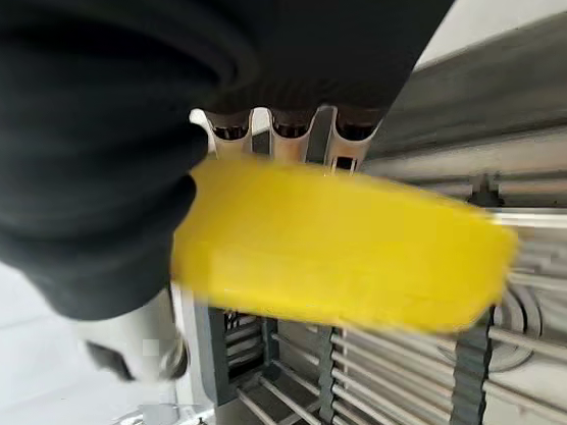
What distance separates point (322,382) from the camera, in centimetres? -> Approximately 28.3 cm.
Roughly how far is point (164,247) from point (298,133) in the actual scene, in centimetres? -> Approximately 9.1 cm.
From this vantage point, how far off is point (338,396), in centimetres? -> Approximately 27.1 cm.
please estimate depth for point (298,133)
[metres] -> Approximately 0.136 m.
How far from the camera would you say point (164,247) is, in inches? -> Approximately 2.3 in.
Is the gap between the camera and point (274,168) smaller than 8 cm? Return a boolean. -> False
